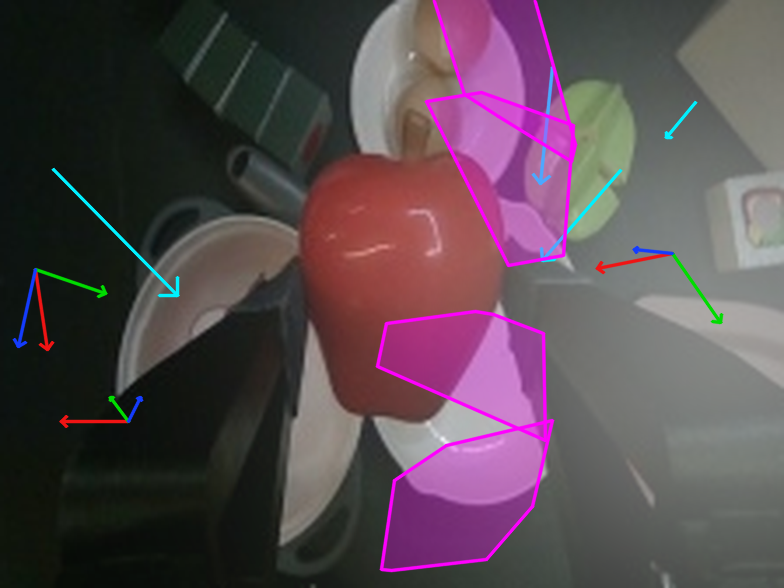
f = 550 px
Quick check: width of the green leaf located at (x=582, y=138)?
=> 54 mm.
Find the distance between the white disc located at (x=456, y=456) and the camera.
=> 284 mm.
